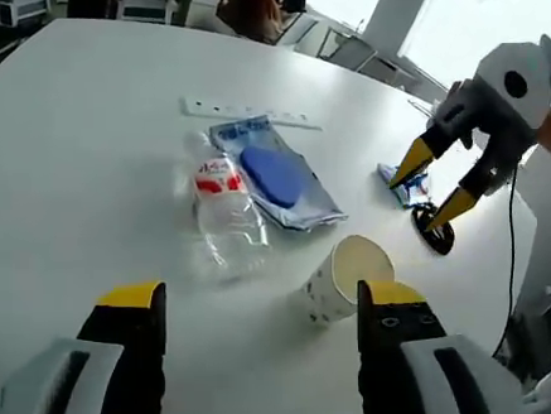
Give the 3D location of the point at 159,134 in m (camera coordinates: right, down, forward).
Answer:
(-0.167, -0.101, 0.346)

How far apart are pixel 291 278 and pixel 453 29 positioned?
9.437 feet

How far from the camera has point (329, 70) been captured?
3.299 ft

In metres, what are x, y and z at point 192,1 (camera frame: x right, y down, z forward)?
(-0.886, -2.168, 2.121)

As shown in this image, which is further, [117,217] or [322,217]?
[322,217]

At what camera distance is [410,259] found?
1.229 ft

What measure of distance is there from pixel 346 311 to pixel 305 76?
77.6 cm

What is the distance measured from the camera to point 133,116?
348 millimetres

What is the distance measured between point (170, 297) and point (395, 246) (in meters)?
0.323

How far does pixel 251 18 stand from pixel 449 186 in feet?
5.553

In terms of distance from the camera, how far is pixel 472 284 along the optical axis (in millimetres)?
393

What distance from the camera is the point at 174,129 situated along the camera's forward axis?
36.7cm

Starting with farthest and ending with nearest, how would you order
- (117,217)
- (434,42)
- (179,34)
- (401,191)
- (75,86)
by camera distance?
(434,42) → (179,34) → (401,191) → (75,86) → (117,217)

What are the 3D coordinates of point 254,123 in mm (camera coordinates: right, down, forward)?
(-34, -133, 409)

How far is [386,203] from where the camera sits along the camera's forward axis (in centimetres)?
45.1

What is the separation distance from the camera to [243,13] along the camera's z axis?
1.519 m

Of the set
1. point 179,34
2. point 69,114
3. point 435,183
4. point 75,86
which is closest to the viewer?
point 69,114

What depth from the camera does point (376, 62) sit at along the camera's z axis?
2122 mm

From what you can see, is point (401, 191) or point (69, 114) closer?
point (69, 114)

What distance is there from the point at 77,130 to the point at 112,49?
1.131ft

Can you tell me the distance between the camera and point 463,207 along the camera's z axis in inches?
6.97

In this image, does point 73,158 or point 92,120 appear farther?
point 92,120

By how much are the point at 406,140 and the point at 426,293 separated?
565 mm
